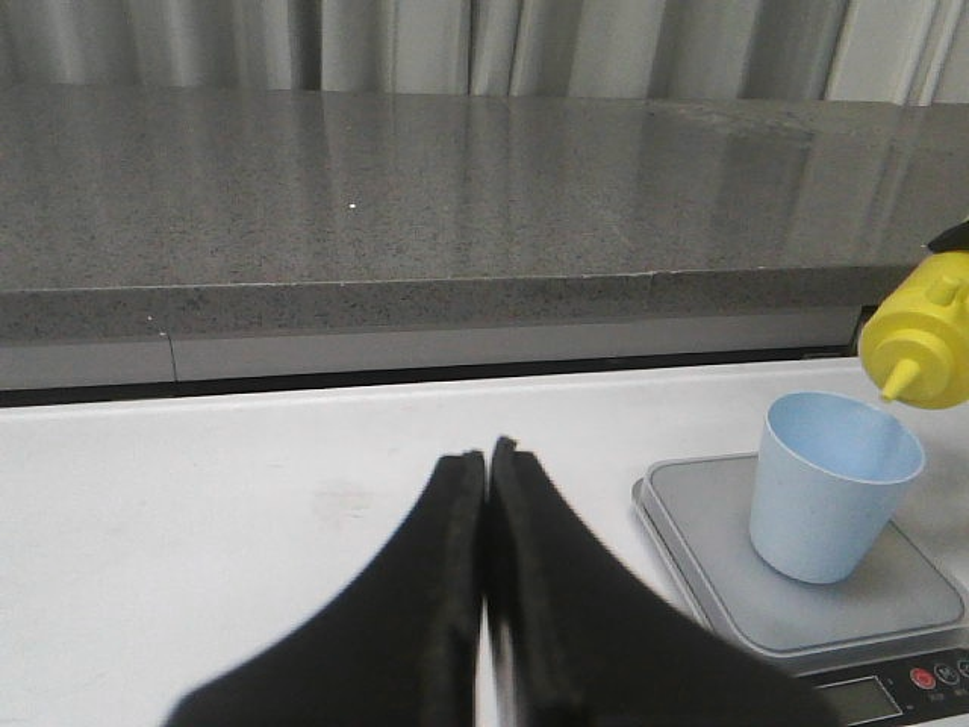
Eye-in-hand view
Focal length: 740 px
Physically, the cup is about 9.9 cm in length.
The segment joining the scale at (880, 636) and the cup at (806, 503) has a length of 8.0 cm.
